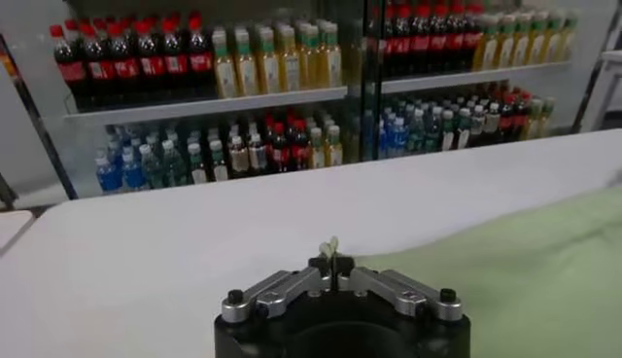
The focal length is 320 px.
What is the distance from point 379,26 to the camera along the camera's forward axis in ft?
3.159

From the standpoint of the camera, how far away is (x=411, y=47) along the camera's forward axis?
1138mm

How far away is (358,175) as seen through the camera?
1.447ft

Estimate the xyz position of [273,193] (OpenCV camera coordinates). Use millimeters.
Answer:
(-52, 14, 409)

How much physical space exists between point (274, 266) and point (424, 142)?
1.158 meters

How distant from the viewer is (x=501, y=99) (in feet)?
4.549

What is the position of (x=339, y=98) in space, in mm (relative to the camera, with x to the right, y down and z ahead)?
(95, -307, 1179)

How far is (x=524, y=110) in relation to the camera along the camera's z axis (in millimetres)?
1357

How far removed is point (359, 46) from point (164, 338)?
958 mm

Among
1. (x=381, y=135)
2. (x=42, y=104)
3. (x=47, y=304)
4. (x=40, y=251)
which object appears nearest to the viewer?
(x=47, y=304)

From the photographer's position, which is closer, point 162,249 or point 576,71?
point 162,249

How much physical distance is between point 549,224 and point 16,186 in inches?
84.01

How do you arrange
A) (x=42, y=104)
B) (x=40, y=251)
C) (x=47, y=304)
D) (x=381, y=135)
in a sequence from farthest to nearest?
(x=381, y=135)
(x=42, y=104)
(x=40, y=251)
(x=47, y=304)

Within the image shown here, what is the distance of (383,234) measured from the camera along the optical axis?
0.334 meters

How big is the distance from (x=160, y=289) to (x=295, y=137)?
0.927m

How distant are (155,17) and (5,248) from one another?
101.4 cm

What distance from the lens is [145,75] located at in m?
0.952

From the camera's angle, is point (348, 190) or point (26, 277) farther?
point (348, 190)

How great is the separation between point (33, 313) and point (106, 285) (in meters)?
0.050

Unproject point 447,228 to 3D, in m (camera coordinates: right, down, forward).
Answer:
(0.144, 0.050, 0.344)

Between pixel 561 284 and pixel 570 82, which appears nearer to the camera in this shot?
pixel 561 284

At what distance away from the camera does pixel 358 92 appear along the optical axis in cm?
106.3

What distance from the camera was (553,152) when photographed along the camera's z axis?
1.585 feet
